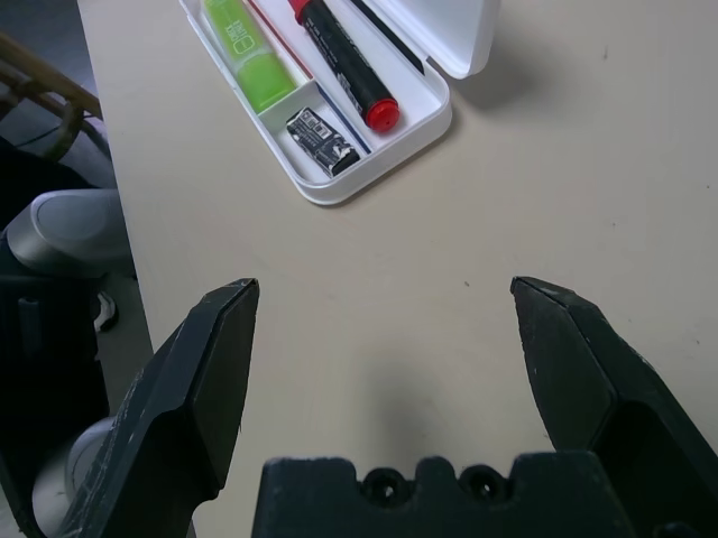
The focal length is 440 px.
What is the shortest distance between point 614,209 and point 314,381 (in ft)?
0.456

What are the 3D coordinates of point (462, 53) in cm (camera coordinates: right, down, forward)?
(4.9, -9.4, 19.2)

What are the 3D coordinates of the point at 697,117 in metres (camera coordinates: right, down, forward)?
(0.142, -0.062, 0.181)

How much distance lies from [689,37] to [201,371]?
24.3cm

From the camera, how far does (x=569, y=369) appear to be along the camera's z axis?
0.092 metres

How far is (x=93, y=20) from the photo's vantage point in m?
0.315

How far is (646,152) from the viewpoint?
181 millimetres

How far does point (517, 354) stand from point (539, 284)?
0.207 feet

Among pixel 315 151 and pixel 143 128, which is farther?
pixel 143 128

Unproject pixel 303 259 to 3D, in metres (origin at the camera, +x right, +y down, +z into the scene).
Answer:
(-0.022, -0.004, 0.201)

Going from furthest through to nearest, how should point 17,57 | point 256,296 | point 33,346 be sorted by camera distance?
point 17,57 → point 33,346 → point 256,296

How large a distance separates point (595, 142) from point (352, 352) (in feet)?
0.448

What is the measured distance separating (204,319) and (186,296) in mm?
124

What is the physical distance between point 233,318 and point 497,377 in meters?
0.107

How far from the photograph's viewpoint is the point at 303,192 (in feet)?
0.690

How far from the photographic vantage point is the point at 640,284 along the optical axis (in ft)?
0.537

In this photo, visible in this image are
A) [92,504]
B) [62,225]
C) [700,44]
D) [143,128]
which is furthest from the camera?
[62,225]

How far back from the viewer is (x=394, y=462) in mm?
161

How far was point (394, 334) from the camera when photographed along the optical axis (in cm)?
17.9

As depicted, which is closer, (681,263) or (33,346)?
(681,263)

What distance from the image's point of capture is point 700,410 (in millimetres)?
145

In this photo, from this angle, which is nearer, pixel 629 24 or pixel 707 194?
pixel 707 194

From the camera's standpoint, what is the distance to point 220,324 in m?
0.093
